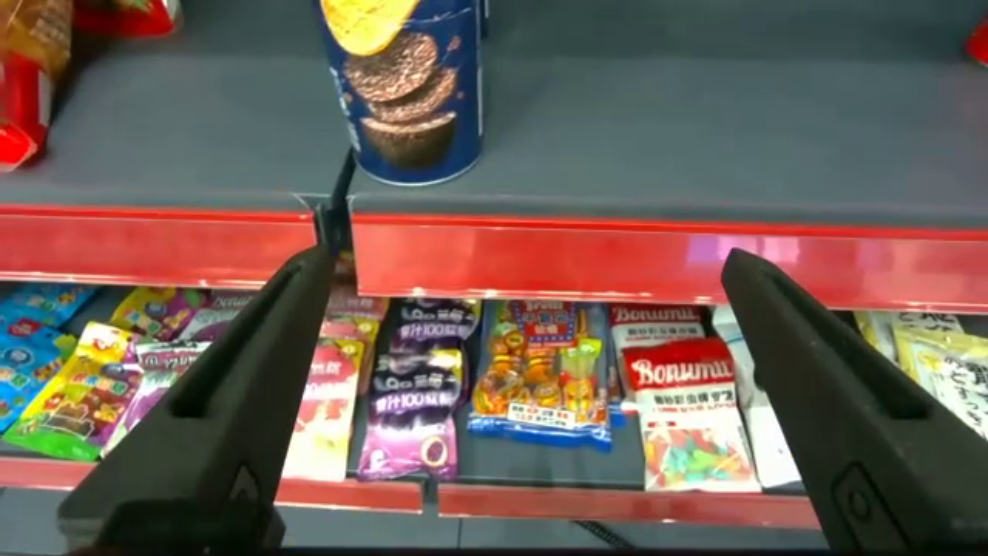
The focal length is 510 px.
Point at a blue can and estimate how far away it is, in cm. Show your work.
Pixel: (411, 77)
Edge pixels: (340, 92), (480, 92)
Apparent size = 480 - 340 = 140 px
Actual size ~ 6.1 cm
Depth = focal length * actual size / apparent size = 510 * 6.1 / 140 = 22.2 cm
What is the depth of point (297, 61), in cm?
31.8
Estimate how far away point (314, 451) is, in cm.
56.6
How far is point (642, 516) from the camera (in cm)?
55.8
